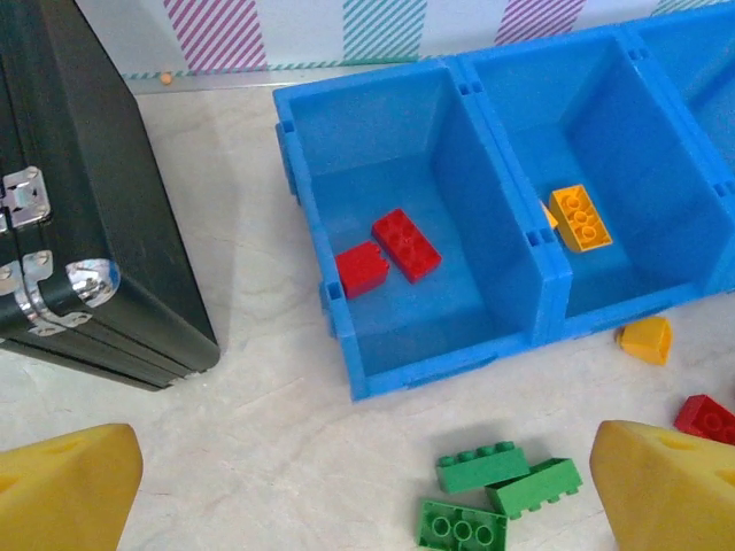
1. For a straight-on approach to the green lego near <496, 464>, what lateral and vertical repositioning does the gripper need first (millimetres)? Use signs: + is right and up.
(101, -200)
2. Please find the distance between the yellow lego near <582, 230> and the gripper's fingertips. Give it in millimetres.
387
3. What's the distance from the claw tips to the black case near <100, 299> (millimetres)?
151
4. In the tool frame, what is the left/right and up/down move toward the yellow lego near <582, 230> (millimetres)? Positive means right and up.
(204, -70)
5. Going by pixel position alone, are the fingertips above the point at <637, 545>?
yes
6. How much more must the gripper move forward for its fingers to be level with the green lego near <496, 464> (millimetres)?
171
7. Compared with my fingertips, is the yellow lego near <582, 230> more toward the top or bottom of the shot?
top
